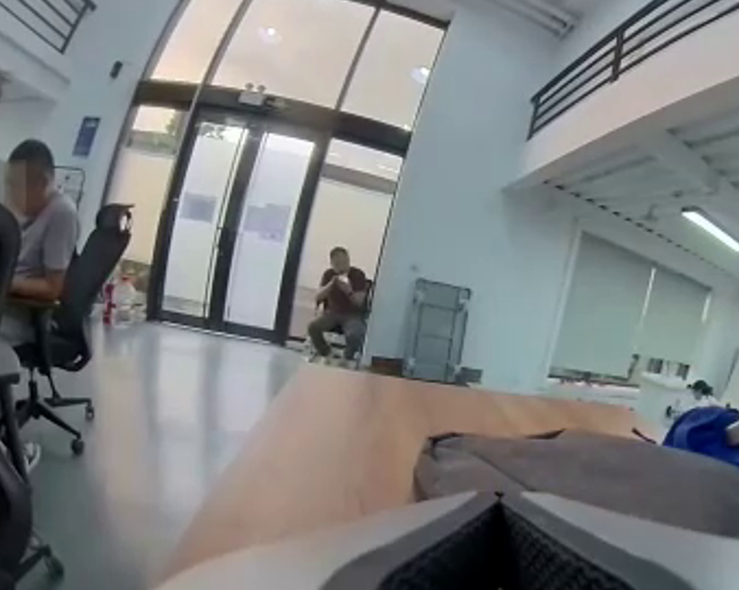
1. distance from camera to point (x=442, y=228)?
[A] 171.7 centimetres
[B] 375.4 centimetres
[B] 375.4 centimetres
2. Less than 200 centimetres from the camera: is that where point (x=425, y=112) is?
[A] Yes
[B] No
[B] No
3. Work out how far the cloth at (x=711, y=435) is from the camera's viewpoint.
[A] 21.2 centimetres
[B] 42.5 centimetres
[A] 21.2 centimetres
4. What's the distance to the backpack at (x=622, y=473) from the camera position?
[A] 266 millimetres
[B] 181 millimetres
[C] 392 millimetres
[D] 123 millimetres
[B] 181 millimetres
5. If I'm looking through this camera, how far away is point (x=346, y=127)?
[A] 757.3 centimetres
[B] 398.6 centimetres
[B] 398.6 centimetres
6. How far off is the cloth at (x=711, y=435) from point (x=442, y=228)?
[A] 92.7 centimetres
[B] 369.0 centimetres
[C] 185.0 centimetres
[B] 369.0 centimetres
